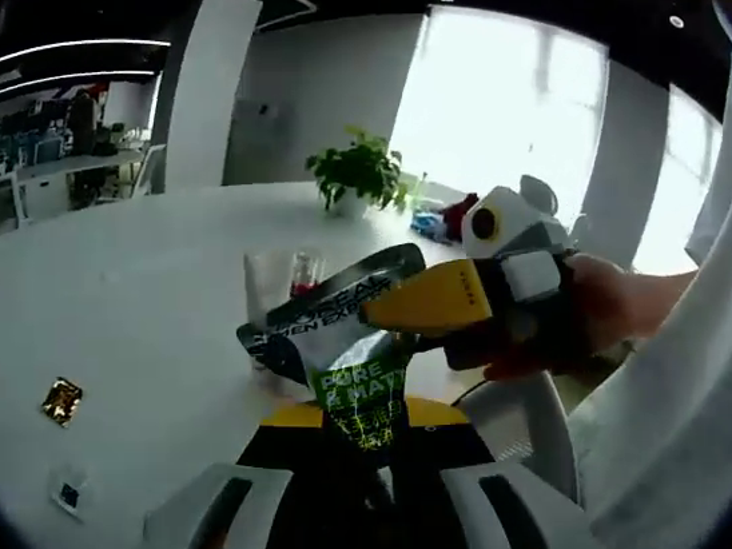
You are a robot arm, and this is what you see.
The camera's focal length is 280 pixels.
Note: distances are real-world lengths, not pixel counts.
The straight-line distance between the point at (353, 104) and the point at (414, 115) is 66.3 cm.
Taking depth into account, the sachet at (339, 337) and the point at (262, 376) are 26.4 cm apart.
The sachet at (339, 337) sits 9.8 cm from the camera.
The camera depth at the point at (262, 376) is 31.2 cm.
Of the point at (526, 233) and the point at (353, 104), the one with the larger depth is the point at (353, 104).
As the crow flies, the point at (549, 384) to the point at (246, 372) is 35.6 cm.
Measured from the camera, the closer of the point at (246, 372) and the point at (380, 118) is the point at (246, 372).
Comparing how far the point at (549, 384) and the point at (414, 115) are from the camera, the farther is the point at (414, 115).
